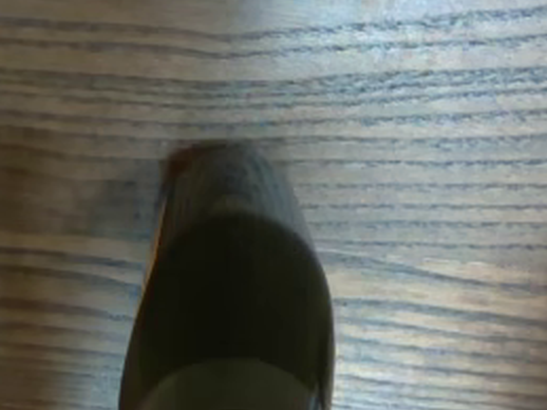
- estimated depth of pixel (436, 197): 16.9 centimetres
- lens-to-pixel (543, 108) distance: 16.4 centimetres
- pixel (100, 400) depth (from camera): 18.2 centimetres
